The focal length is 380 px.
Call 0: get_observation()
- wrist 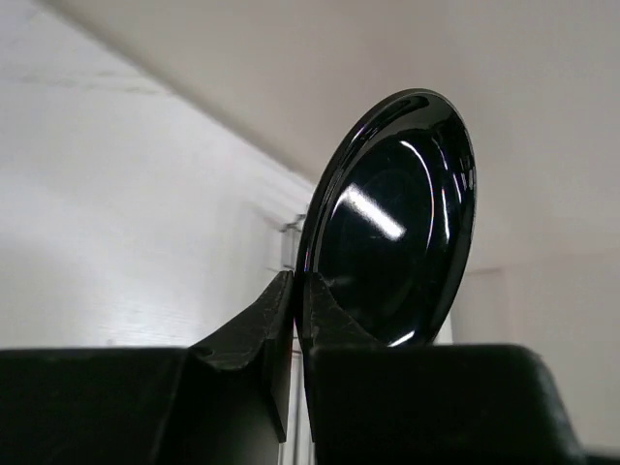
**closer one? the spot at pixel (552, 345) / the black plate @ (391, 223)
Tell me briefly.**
The black plate @ (391, 223).

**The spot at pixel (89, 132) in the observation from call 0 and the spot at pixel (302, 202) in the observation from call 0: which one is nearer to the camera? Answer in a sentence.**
The spot at pixel (89, 132) in the observation from call 0 sits closer.

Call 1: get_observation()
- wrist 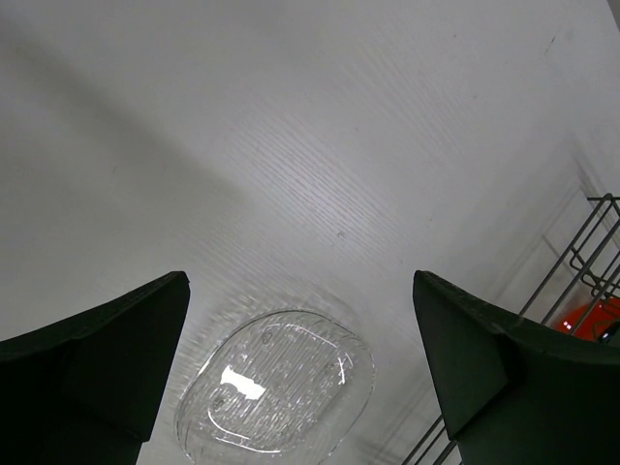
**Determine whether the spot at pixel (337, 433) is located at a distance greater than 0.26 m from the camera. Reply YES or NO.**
YES

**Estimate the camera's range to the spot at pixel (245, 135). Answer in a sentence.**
The depth is 0.235 m.

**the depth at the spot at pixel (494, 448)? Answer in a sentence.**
It's 0.086 m away.

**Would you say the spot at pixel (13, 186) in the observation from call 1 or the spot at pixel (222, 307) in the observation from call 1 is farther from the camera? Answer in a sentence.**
The spot at pixel (222, 307) in the observation from call 1 is deeper.

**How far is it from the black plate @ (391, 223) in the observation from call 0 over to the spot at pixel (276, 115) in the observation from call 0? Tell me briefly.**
Estimated: 0.356 m.

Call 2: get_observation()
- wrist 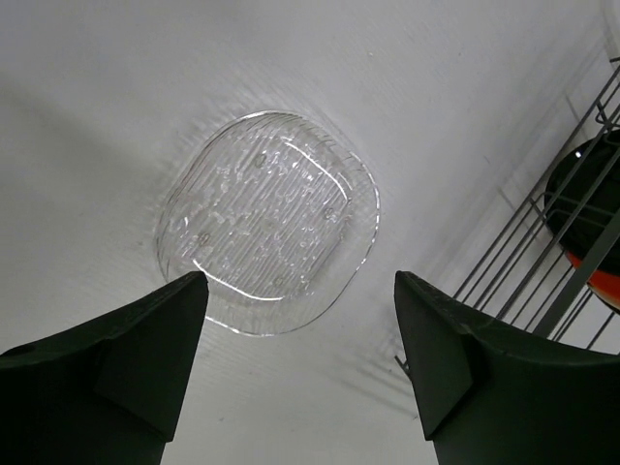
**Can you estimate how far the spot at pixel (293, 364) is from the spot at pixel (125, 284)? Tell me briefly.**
Around 0.148 m.

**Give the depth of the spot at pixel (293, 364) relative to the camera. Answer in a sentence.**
I'd say 0.312 m.

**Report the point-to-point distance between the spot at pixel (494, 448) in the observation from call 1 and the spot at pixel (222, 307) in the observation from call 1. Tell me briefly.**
Approximately 0.204 m.

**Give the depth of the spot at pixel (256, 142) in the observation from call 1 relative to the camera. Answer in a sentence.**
The spot at pixel (256, 142) in the observation from call 1 sits about 0.238 m away.

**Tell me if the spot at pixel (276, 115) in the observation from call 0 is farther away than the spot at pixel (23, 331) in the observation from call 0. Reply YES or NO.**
YES

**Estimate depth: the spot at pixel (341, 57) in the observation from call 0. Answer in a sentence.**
It's about 0.404 m away.

